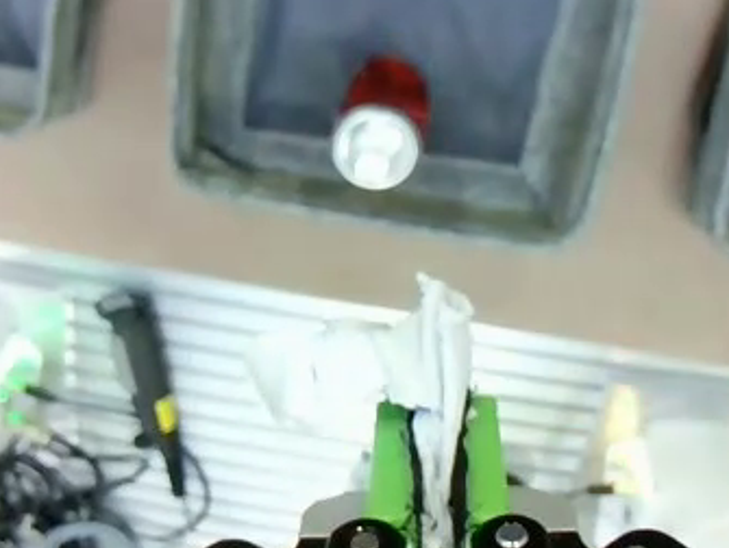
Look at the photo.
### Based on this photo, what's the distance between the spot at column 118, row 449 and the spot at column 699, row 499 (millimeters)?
634 mm

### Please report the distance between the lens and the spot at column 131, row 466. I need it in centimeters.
89.6 cm

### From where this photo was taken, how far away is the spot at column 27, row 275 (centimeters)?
80.6 cm

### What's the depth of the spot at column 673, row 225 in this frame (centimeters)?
59.1 cm

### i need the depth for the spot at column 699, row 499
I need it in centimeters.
72.0 cm

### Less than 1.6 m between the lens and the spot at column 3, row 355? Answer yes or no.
yes

